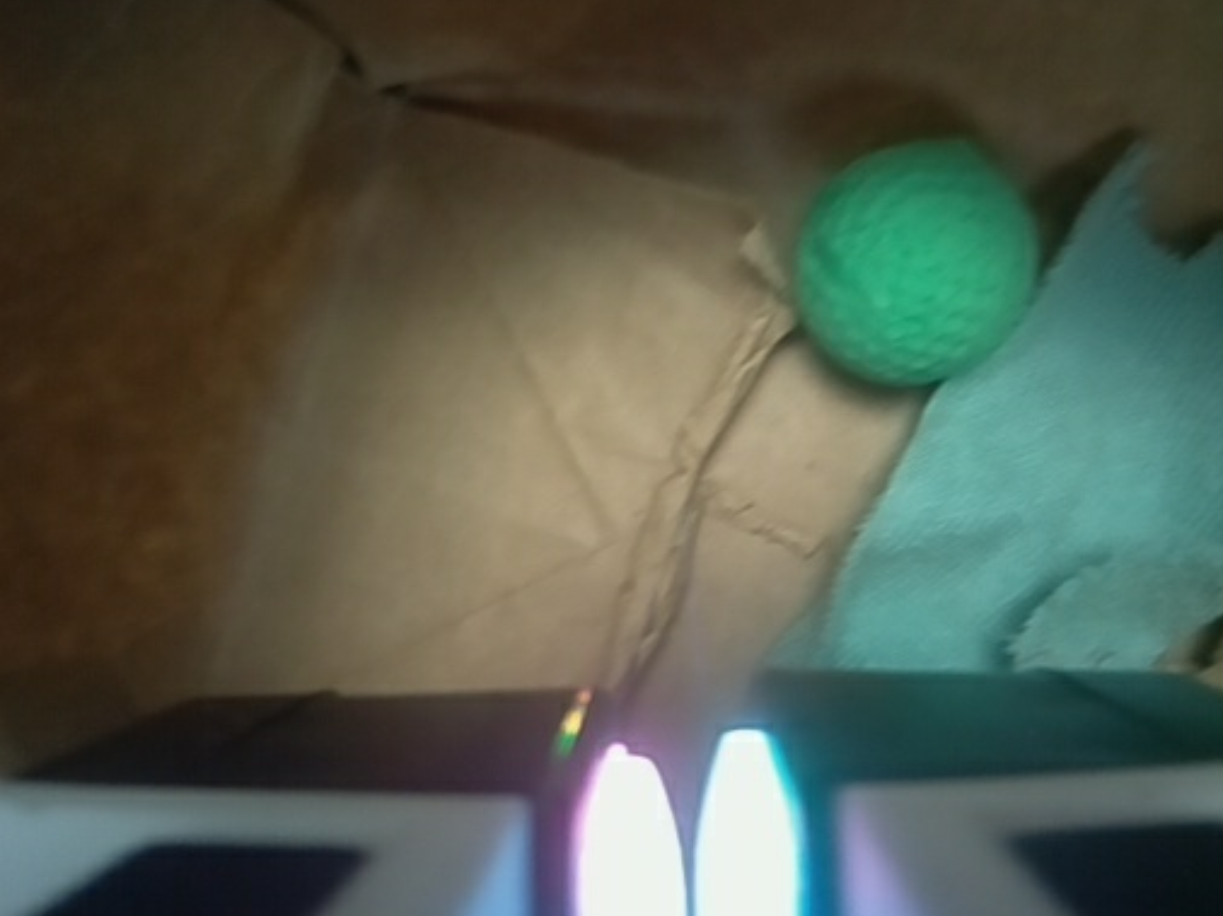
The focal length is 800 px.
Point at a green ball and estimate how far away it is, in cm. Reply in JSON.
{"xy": [917, 262], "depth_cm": 12.0}
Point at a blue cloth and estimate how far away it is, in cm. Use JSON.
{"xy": [1137, 489], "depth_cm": 14.0}
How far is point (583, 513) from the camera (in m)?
0.166
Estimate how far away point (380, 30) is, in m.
0.149
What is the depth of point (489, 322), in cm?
17.3
